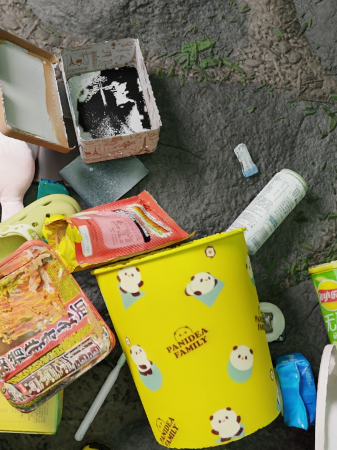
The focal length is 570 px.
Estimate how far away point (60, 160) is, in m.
0.929
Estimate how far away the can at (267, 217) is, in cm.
92.7
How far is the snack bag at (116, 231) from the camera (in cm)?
85.1
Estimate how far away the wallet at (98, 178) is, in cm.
92.9
